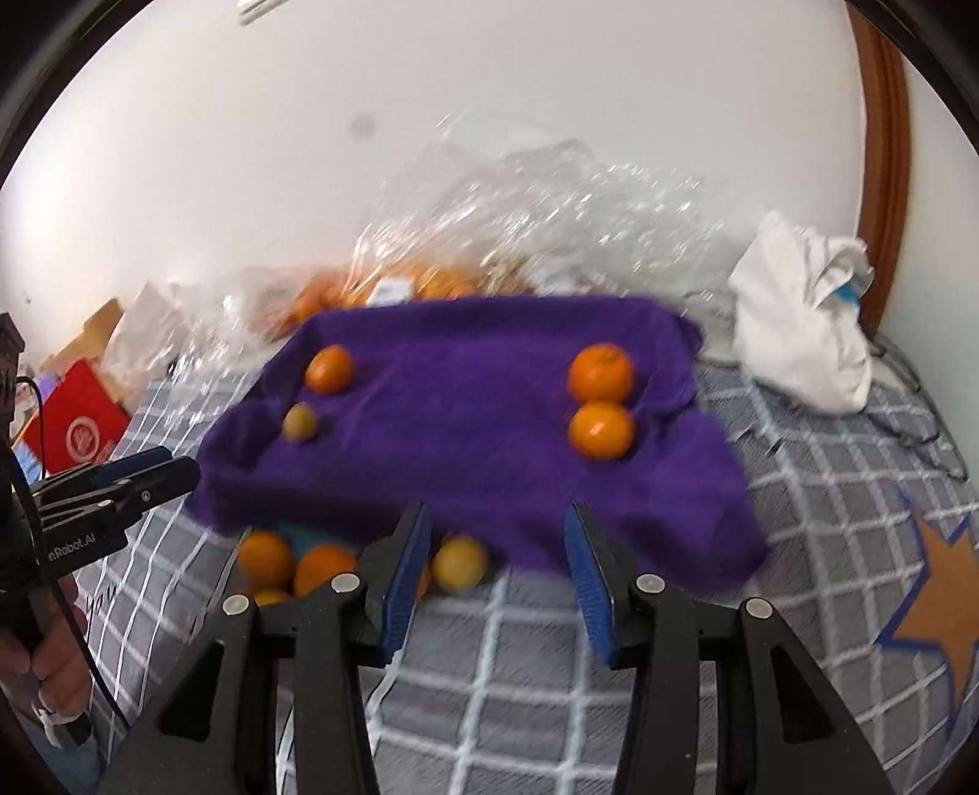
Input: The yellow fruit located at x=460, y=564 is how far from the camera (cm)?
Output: 16.4cm
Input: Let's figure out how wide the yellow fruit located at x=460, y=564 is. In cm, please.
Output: 2.4cm
